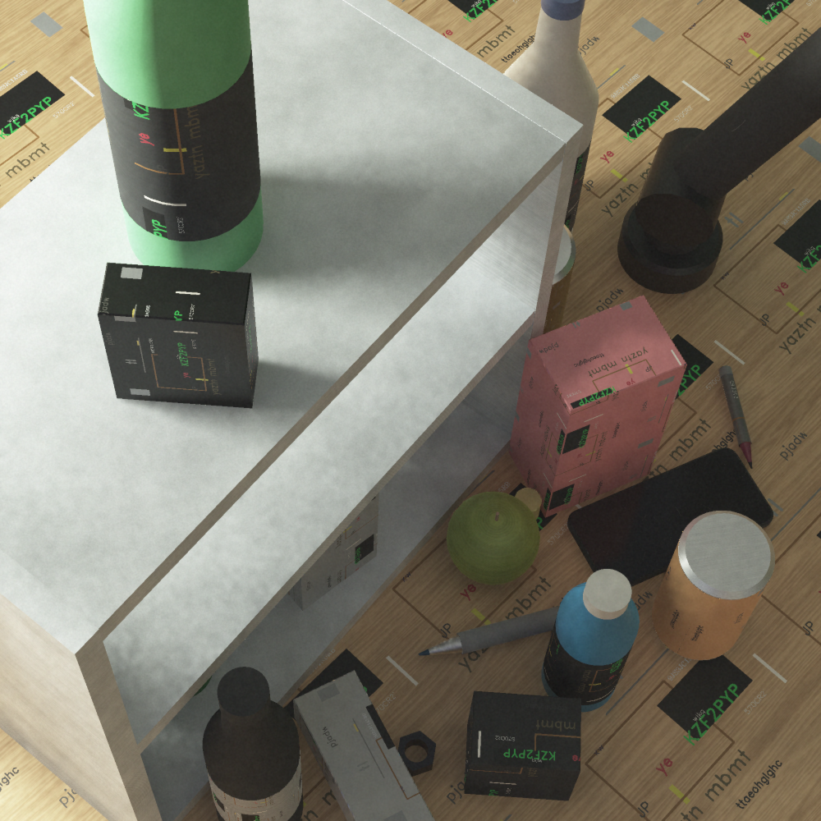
<question>what depth is the box @ [594, 404] at
A. 63 centimetres
B. 34 centimetres
C. 217 centimetres
D. 117 centimetres</question>
<answer>D. 117 centimetres</answer>
<question>Relative to the surface at [341, 200], how far back does the can @ [713, 584] sit?
A. 12 centimetres
B. 41 centimetres
C. 27 centimetres
D. 18 centimetres</question>
<answer>D. 18 centimetres</answer>
<question>depth check: the phone @ [662, 512] beyond the surface at [6, 429]?
A. No
B. Yes</question>
<answer>B. Yes</answer>
